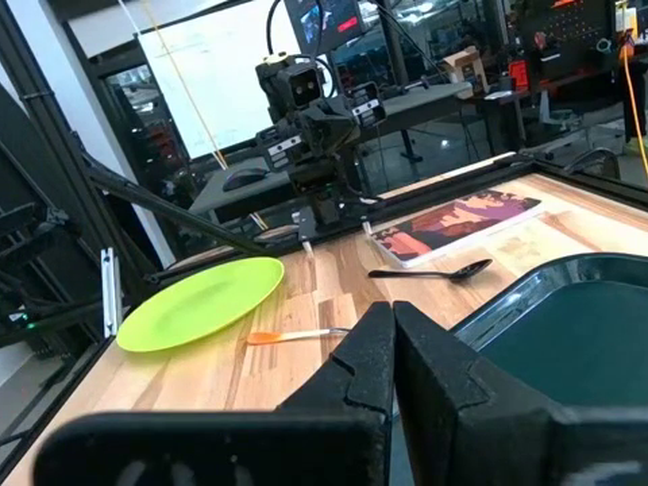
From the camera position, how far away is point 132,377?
54.3 centimetres

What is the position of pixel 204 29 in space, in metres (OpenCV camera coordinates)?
(-0.906, -1.633, 3.416)

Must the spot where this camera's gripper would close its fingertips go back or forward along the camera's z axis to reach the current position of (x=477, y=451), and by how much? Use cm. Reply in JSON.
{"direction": "back", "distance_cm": 5.6}

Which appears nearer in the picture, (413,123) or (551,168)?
(551,168)

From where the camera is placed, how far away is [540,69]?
221.8 cm

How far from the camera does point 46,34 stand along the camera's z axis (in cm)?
341.1

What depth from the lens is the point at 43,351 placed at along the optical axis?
3.608m

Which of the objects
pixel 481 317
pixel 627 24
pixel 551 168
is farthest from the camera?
pixel 627 24

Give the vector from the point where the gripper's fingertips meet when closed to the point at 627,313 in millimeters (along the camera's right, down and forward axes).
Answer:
(234, 40, 237)

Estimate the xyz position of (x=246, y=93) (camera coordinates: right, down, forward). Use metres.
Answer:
(-0.602, -1.170, 3.500)

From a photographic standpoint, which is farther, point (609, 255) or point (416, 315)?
point (609, 255)

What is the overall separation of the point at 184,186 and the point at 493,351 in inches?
140.84

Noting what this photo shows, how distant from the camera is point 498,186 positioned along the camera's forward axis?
2.446ft

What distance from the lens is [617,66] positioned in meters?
2.205

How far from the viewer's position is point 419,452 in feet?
0.254

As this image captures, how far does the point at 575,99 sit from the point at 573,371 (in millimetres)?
3152

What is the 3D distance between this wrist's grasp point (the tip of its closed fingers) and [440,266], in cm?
45.1

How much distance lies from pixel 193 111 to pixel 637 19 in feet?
9.942

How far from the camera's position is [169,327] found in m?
0.639

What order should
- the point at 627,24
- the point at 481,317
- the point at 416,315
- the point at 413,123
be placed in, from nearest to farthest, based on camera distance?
1. the point at 416,315
2. the point at 481,317
3. the point at 413,123
4. the point at 627,24

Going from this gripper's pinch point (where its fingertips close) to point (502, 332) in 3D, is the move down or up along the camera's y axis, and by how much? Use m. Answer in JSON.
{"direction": "down", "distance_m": 0.060}

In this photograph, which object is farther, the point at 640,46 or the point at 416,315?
the point at 640,46

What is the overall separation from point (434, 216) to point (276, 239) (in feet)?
1.006

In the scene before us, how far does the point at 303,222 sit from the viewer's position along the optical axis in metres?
0.846

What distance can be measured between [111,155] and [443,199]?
3528mm

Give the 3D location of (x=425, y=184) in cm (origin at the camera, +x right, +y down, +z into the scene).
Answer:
(20.3, -11.6, 86.1)

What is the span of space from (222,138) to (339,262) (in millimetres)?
3155
